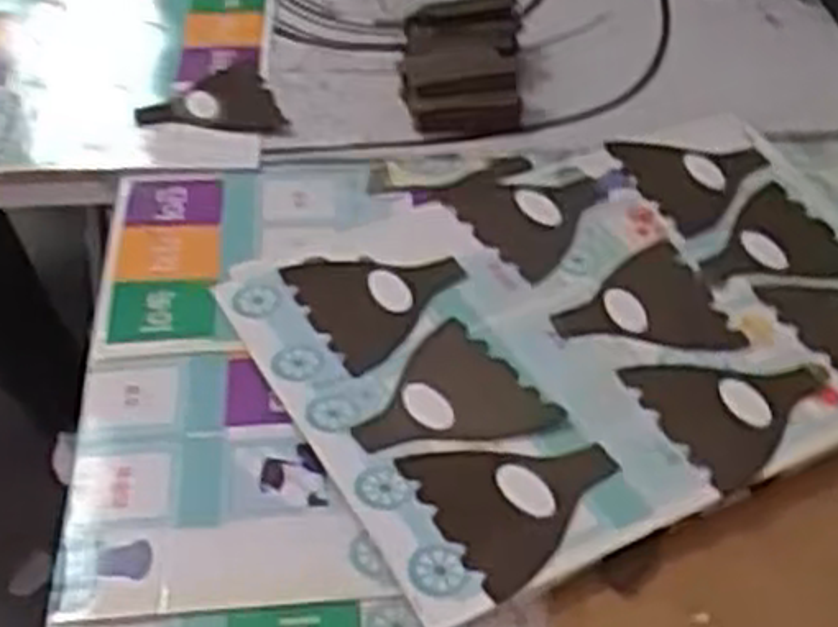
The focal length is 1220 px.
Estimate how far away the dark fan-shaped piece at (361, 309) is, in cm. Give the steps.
Endpoints: (278, 274), (467, 274)
Real size ≈ 15.4 cm
Size in pixels = 467 - 278 = 189 px
Distance = focal length · real size / size in pixels = 1220 · 15.4 / 189 = 99.4 cm
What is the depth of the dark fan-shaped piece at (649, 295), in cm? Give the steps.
Endpoints: (557, 334), (745, 335)
Real size ≈ 15.2 cm
Size in pixels = √((745 - 557)² + (335 - 334)²) = 188 px
Distance = focal length · real size / size in pixels = 1220 · 15.2 / 188 = 98.6 cm
